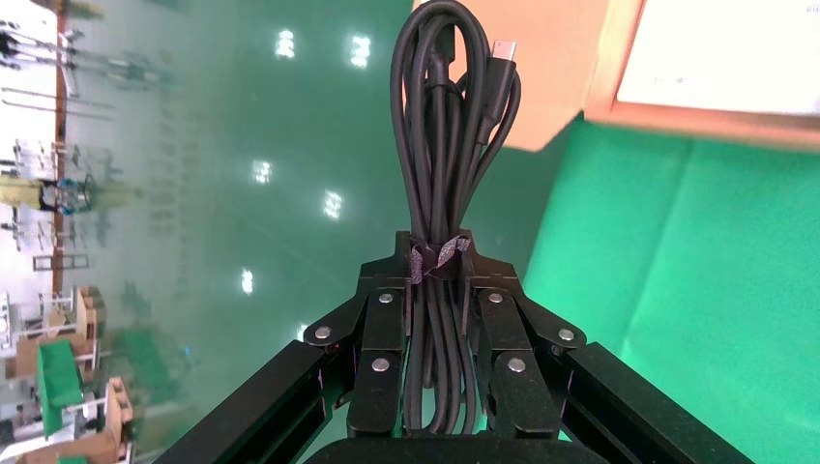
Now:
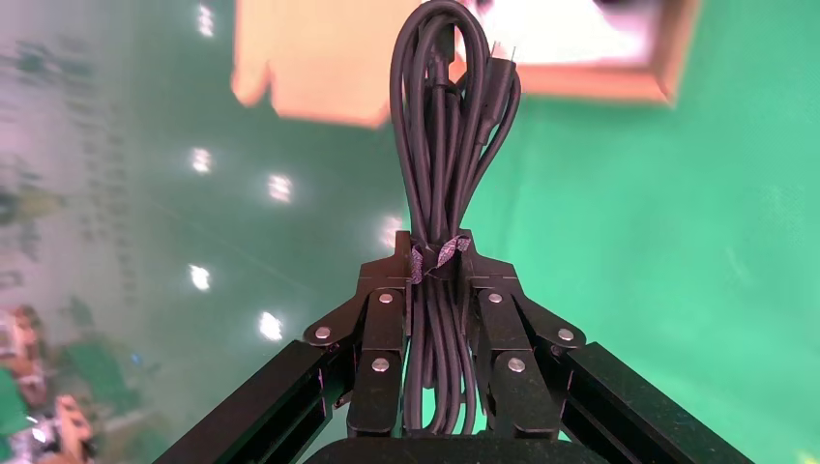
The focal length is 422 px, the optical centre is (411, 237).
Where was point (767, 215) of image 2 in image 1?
out of view
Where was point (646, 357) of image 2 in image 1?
[799, 373]
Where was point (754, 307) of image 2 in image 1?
out of view
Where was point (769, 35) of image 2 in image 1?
out of view
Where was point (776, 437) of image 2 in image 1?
out of view
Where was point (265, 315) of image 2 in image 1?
hidden
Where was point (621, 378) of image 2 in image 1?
on the gripper
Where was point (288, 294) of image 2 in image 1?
hidden
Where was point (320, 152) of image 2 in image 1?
hidden
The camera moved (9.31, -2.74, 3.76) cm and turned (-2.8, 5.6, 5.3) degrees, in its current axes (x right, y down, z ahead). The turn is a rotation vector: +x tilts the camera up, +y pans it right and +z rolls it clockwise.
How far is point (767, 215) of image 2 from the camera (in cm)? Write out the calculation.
Same point in image 1: out of view, so can't triangulate
Depth by eye ≈ 25.3 cm
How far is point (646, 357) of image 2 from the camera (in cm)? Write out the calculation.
Same point in image 1: (799, 373)
Lens distortion: small
Corrected for the turn = (799, 373) rotated by (2.8, -5.6, -5.3) degrees = (734, 310)
Parallax in x = 734 - 646 = 88 px
Pixels from centre = 734 - 411 = 323 px
Depth = (focal length * move right - pixels from centre * move ahead) / parallax = (422 * 9.31 - 323 * 3.76) / 88 = (3928.82 - 1214.48) / 88 = 2714.34 / 88 = 30.8 cm
